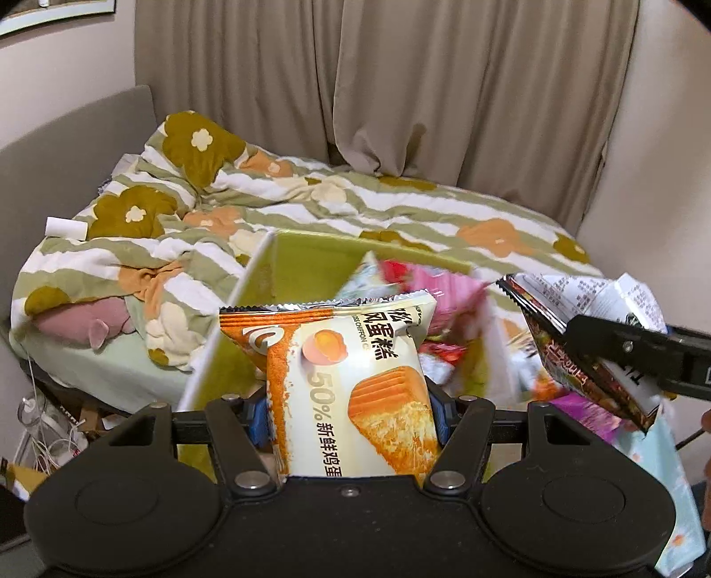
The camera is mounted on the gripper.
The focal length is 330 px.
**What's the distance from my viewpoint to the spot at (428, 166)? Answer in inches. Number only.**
50.2

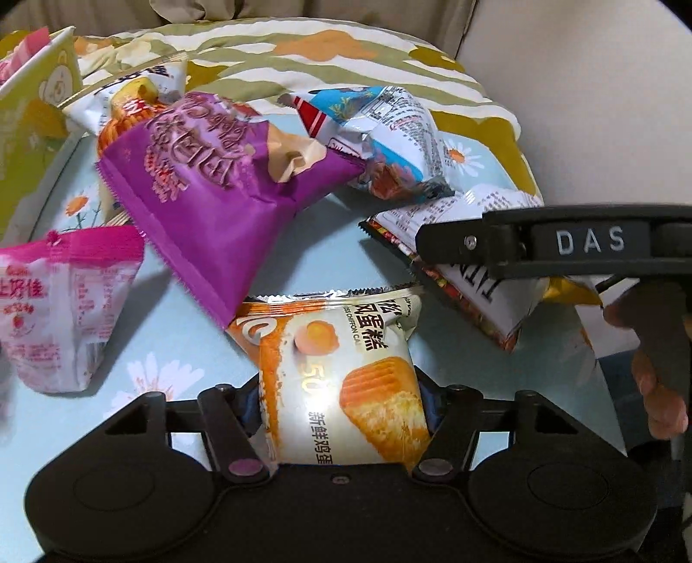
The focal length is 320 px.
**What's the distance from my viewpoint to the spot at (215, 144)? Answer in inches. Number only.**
5.1

